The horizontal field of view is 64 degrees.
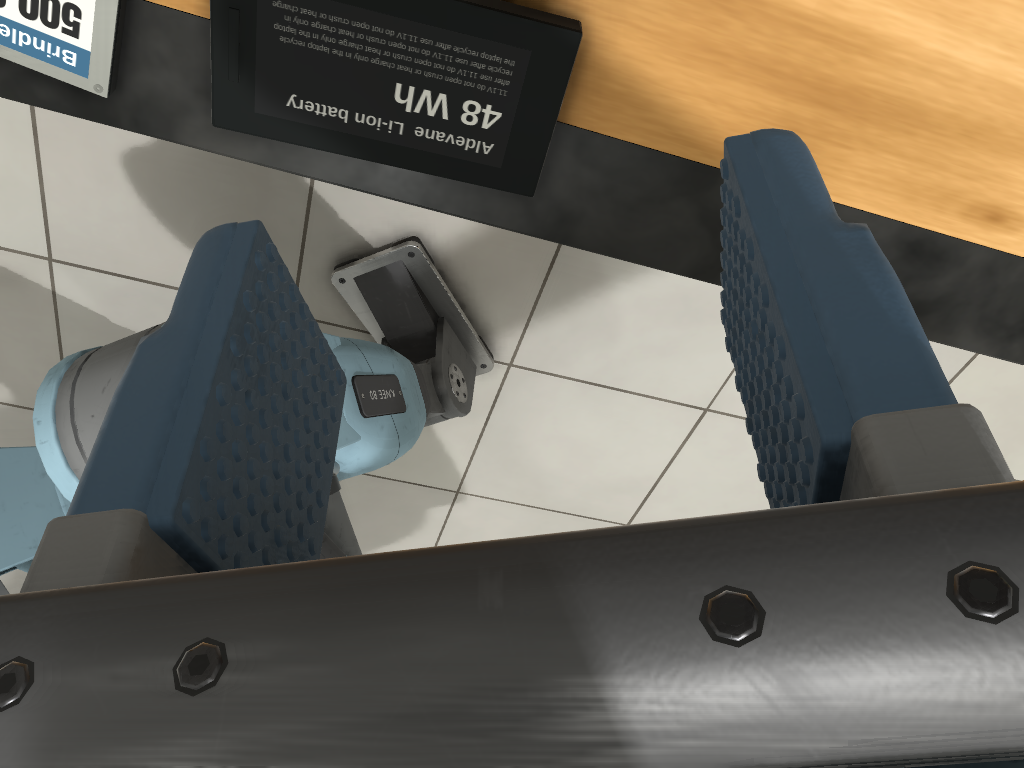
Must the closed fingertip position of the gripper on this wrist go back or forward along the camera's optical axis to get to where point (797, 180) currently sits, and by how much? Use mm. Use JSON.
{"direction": "back", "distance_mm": 29}

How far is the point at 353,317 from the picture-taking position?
42.31 inches

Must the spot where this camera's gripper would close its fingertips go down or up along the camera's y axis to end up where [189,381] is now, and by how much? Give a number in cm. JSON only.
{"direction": "down", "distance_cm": 1.7}

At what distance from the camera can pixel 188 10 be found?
0.307 m

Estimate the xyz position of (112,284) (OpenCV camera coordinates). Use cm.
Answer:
(-51.2, -12.7, 104.2)

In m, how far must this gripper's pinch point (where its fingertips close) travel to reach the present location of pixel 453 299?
0.902

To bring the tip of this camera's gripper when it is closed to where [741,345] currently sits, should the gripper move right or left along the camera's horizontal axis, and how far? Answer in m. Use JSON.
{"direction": "right", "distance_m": 0.034}

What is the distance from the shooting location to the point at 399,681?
0.207 feet

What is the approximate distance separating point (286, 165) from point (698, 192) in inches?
7.09

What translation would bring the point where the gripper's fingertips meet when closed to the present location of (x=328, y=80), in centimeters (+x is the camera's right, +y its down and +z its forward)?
(-7.0, -9.9, 18.2)

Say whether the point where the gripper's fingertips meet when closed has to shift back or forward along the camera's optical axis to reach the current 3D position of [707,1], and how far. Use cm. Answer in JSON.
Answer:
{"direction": "forward", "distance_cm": 17.2}

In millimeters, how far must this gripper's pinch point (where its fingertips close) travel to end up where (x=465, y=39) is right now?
203

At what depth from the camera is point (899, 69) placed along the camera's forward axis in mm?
319

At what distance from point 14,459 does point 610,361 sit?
0.710 m

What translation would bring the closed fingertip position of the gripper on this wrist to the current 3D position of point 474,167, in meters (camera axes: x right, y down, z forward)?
(-0.015, -0.072, 0.207)

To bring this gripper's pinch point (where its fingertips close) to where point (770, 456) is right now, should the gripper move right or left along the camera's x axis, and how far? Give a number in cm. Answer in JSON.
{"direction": "right", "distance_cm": 3.4}

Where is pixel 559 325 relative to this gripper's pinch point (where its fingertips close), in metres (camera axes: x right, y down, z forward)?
(0.064, -0.060, 0.949)

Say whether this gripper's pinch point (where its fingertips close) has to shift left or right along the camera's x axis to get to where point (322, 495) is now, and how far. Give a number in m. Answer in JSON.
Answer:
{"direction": "left", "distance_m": 0.029}

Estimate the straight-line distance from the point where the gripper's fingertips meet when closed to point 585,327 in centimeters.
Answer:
95.8

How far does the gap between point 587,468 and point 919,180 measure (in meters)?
0.961
